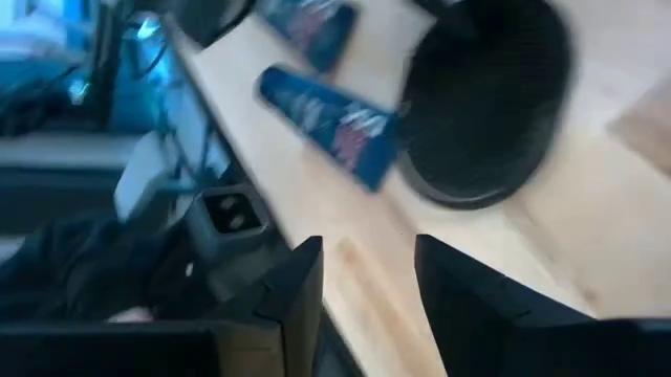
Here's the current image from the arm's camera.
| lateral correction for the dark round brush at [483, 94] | Right. |
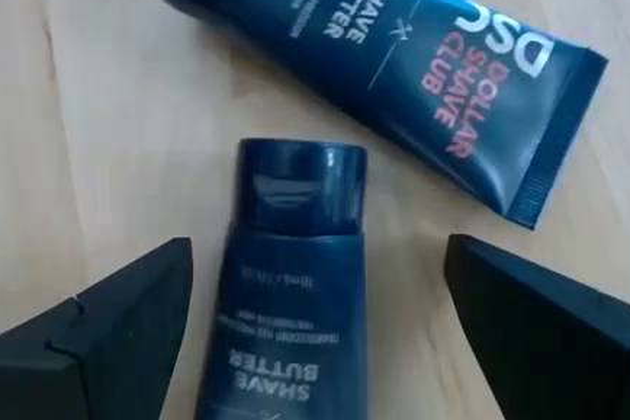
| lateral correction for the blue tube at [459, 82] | Right. |
